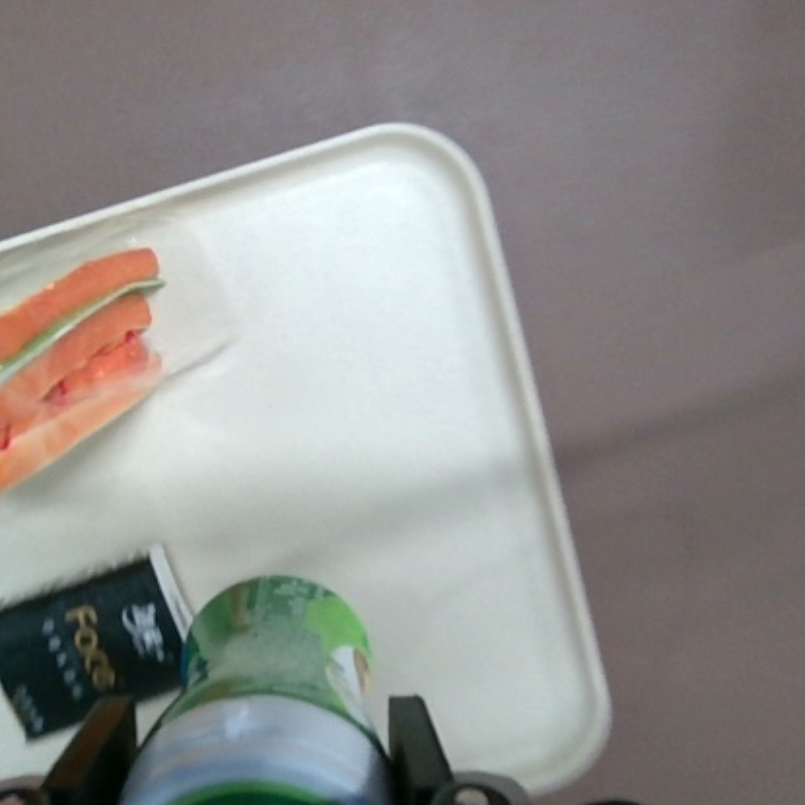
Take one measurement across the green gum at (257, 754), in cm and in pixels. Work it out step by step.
Actual span: about 4.4 cm
Opposite edges: (139, 754), (385, 754)
Span in the image = 385 - 139 = 246 px
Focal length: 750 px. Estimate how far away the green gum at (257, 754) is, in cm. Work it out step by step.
Depth = focal length * actual span / span in the image = 750 * 4.4 / 246 = 13.4 cm
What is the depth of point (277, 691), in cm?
14.0
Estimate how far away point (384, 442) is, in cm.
29.4
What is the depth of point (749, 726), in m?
0.318
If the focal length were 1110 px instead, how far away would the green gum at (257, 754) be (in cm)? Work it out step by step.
Depth = focal length * actual span / span in the image = 1110 * 4.4 / 246 = 19.9 cm
